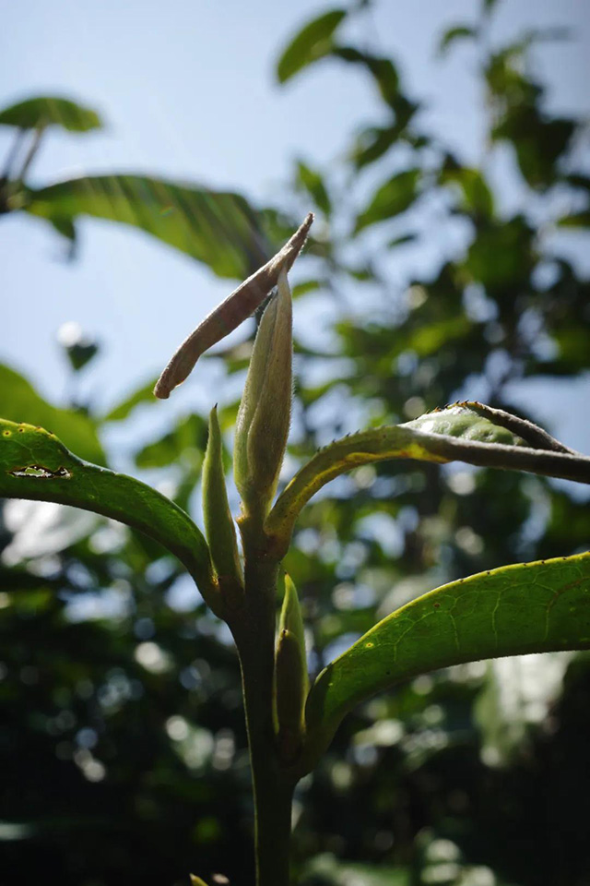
Input: Is the leaf bud sheath at (265,405) nearer to the point the photo was taken from than the dark shaded leaf at (309,44)?
Output: yes
Input: Distance of the unfurled young leaf at (289,675) from the lens?
Output: 9.7 centimetres
Input: how about the large green leaf at (164,216), is it farther than 60 centimetres from the camera
Output: no
